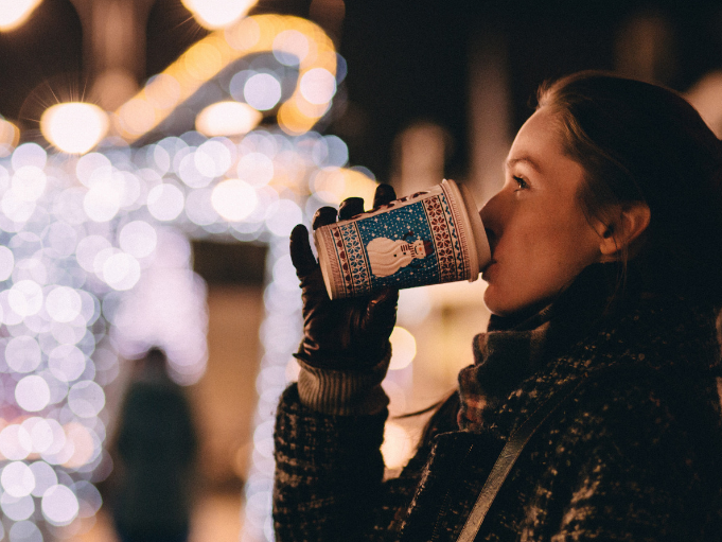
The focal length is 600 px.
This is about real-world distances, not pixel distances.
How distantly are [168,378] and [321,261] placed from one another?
3.04 m

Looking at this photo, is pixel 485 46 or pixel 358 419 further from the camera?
pixel 485 46

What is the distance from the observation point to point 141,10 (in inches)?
145

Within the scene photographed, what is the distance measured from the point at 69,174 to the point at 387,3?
126 inches

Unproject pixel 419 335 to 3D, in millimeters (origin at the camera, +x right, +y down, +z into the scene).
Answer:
(785, 874, 8205)

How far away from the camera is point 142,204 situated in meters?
5.03

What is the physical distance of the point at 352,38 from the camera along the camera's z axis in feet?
21.1

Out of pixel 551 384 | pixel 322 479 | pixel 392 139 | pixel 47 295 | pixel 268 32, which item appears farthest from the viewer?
pixel 392 139

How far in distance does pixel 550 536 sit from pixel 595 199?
479 mm

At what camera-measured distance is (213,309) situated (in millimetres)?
7439

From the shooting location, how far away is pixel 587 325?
87cm

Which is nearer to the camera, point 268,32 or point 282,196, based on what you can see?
point 268,32

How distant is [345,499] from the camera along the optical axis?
3.60 ft

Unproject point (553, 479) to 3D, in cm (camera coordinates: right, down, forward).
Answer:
(23, 25, 75)

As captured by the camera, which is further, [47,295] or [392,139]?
[392,139]

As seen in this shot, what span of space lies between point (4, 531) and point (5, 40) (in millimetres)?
3552

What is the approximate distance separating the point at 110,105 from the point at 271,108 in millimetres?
1117

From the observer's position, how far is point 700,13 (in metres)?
4.40

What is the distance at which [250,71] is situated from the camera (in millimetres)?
4099

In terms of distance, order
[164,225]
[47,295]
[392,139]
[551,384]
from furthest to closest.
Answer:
[392,139] > [164,225] > [47,295] > [551,384]

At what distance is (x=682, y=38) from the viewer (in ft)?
14.7

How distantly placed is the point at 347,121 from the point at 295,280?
3.88 meters

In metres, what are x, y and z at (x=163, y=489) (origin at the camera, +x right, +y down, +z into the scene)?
(-1.17, 1.29, 3.54)
